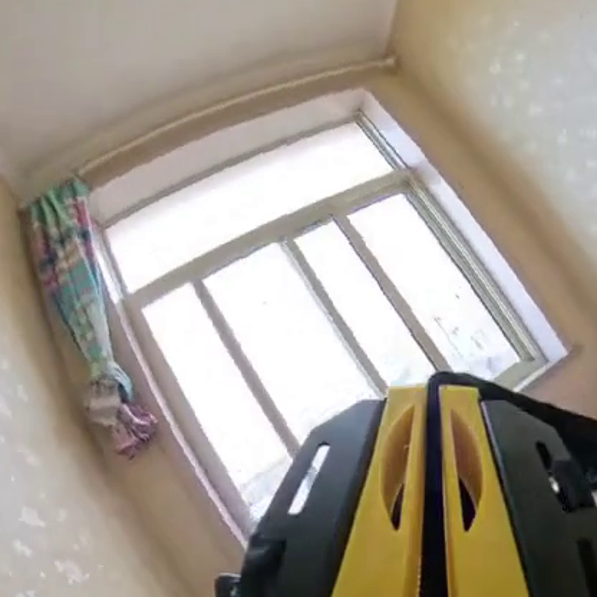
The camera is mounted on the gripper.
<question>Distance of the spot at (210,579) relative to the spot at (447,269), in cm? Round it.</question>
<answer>197</answer>
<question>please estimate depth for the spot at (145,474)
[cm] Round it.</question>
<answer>159</answer>
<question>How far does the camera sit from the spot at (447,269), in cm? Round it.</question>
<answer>221</answer>
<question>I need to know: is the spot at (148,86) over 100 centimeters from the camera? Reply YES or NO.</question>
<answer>YES</answer>
